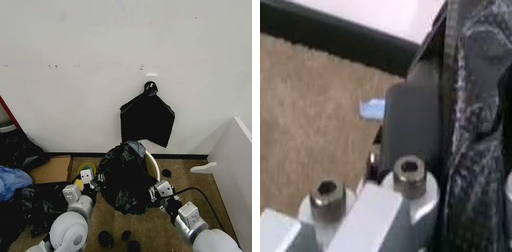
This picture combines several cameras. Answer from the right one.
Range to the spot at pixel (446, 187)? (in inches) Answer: 3.7 in
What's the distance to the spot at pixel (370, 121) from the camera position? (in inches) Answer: 21.8 in
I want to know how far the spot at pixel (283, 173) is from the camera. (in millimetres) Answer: 487 mm
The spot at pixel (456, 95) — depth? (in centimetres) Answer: 9.7 cm
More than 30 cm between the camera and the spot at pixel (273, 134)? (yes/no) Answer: Yes
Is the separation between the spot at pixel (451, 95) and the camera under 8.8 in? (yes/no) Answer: Yes
